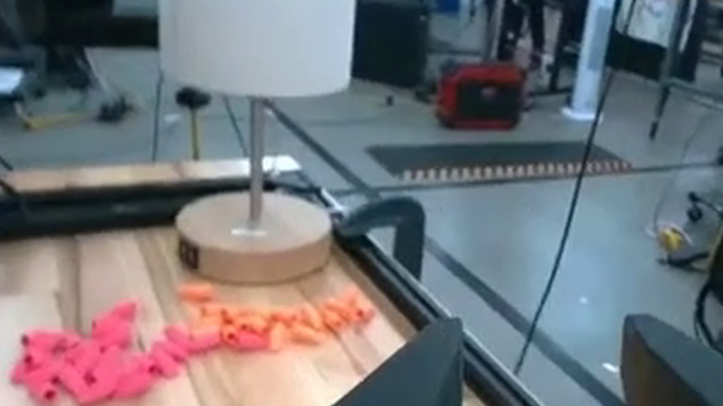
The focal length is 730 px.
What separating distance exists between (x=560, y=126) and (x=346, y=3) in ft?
12.889

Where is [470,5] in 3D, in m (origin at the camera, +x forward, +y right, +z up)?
(4.909, 0.751, 1.341)

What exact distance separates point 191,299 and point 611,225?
2603mm

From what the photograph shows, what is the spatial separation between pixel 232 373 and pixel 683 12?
438.8cm

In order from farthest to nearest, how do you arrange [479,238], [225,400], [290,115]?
[290,115]
[479,238]
[225,400]

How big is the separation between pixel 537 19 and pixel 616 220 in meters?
2.047

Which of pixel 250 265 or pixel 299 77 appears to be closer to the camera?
pixel 299 77

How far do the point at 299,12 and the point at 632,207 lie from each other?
287.8cm

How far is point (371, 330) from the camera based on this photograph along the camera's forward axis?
591 mm

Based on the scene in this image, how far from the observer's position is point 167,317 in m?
0.594

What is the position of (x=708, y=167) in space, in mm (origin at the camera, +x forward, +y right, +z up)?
(3799, 1927, 203)

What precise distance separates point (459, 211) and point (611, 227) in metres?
0.642

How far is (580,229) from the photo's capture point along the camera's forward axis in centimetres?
285.9

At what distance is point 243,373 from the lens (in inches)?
20.94

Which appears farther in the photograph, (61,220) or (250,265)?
(61,220)

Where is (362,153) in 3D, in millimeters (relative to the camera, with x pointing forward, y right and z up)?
(3556, 21, 237)

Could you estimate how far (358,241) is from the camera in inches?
27.95

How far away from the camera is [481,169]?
348.2 cm

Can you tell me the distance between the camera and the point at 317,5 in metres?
0.583

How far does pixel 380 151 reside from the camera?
142.36 inches

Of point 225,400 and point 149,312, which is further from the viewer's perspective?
point 149,312

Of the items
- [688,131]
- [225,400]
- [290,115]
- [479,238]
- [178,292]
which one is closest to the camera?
[225,400]

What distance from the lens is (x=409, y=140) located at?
3.821 meters
